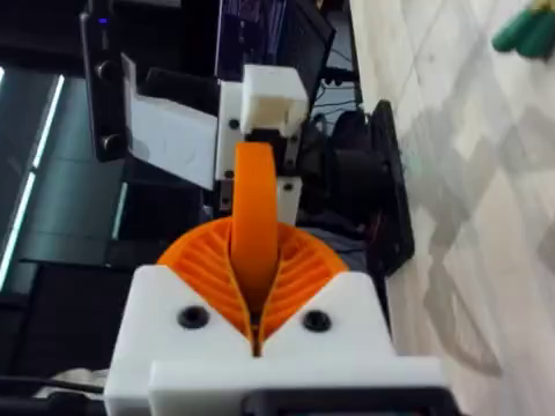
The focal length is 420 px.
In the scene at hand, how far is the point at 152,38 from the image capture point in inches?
113.96

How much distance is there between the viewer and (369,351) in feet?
0.405

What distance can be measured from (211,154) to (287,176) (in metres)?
0.061

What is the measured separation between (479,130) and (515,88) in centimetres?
4.2

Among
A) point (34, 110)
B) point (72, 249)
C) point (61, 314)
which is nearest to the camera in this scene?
point (61, 314)

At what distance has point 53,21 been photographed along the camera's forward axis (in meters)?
2.804

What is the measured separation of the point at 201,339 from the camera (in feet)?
0.403

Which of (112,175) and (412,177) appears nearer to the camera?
(412,177)

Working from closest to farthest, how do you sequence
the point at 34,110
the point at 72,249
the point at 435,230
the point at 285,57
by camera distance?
the point at 435,230 → the point at 285,57 → the point at 72,249 → the point at 34,110

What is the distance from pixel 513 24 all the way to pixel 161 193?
2689 mm

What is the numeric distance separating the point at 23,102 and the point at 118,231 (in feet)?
3.770

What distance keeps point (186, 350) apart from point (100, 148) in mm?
286

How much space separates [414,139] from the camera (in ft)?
1.437

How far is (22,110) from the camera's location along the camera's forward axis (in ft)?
9.074

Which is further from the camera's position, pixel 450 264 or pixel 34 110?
pixel 34 110

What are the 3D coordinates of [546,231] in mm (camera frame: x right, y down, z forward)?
(157, 14, 261)

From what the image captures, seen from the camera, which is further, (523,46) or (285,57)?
(285,57)

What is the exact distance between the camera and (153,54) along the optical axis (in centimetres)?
286.5

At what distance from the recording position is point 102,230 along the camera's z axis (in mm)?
2686

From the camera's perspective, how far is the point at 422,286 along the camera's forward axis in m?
0.393

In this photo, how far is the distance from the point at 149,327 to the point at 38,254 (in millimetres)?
2835

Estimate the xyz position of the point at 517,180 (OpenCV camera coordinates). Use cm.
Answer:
(15.6, -1.8, 28.9)

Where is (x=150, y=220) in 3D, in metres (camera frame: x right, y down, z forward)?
(-0.836, 0.080, 2.734)
